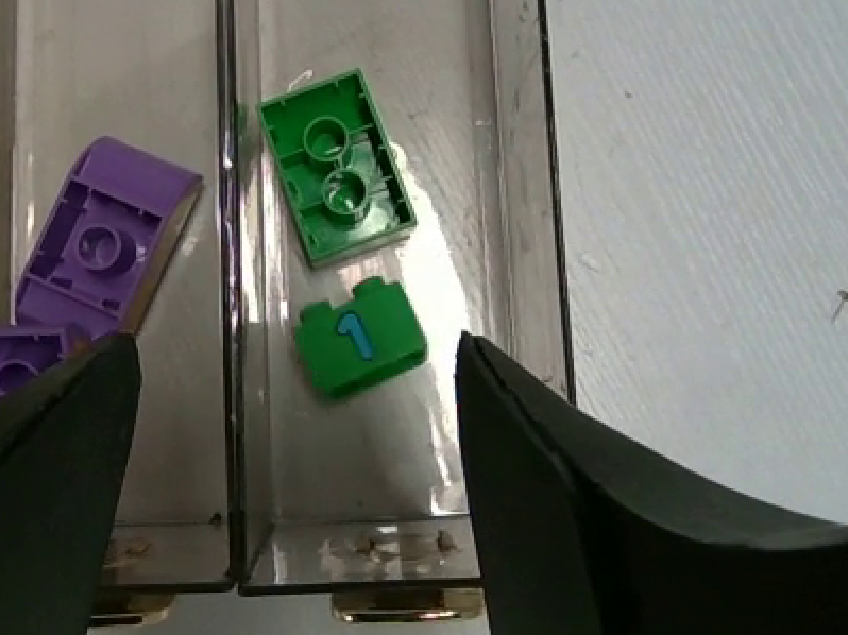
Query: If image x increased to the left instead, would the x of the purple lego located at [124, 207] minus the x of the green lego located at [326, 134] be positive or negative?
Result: positive
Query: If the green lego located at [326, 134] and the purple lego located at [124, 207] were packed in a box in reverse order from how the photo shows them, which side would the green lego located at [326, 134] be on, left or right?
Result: left
